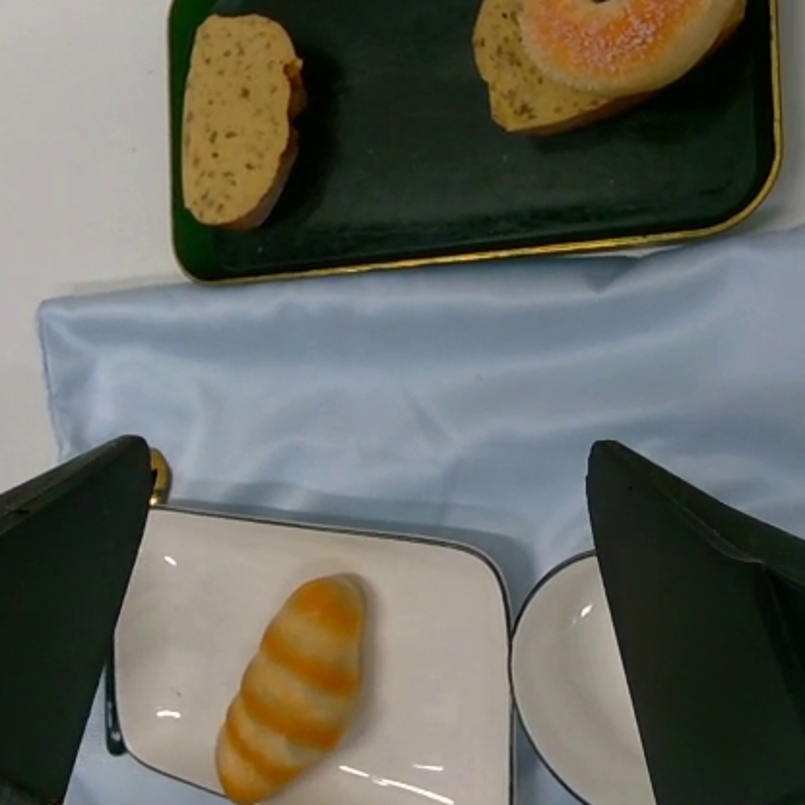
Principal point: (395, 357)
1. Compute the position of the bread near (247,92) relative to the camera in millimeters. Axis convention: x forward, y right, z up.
(400, -78, 140)
